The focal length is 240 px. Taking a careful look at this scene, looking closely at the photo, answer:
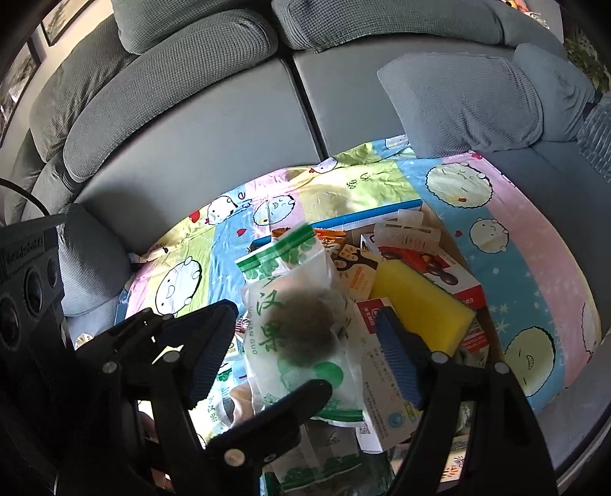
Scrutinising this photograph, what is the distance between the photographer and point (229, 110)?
0.453 metres

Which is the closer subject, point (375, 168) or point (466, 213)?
point (466, 213)

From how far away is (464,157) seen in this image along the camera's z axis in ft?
1.473

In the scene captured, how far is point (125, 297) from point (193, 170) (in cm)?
44.9

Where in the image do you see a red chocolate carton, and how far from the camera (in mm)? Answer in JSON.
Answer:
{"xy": [432, 267], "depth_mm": 222}

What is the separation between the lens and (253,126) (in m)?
0.488

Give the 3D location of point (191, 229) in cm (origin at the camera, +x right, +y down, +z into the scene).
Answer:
(-32.7, -5.5, 60.3)

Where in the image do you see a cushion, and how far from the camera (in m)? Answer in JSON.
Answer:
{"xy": [458, 103], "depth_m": 0.396}

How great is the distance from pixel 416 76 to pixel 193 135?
54.6 centimetres

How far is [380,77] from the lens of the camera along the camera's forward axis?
415 millimetres

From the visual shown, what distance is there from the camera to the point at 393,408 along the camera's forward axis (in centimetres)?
10.6

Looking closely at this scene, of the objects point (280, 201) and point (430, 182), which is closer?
point (430, 182)

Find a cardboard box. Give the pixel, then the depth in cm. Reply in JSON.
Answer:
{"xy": [367, 219], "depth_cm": 28.9}

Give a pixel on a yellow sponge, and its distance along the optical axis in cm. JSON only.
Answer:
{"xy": [420, 305], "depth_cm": 14.3}

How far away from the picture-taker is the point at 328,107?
0.494 meters

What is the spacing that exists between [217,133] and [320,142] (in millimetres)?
258

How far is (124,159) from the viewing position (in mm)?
441

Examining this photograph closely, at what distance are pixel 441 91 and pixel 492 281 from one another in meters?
0.438

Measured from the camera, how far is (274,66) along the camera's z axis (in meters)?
0.417

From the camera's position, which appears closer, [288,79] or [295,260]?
[295,260]

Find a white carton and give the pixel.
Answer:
[378, 382]

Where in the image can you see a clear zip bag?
[290,305]

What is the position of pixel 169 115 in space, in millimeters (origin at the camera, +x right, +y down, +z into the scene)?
(-329, -318, 419)
